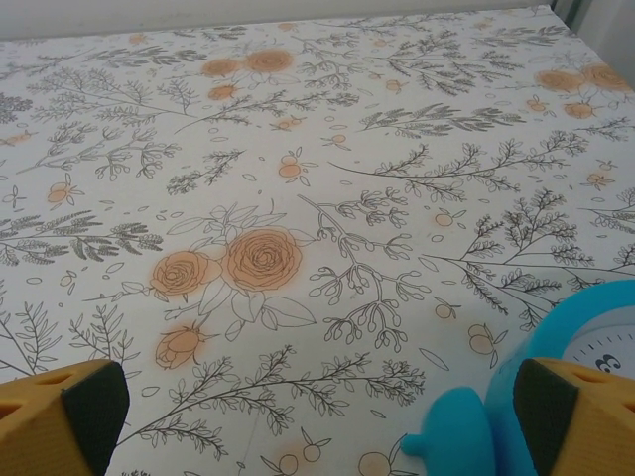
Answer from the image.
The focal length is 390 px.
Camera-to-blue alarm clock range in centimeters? 12.6 centimeters
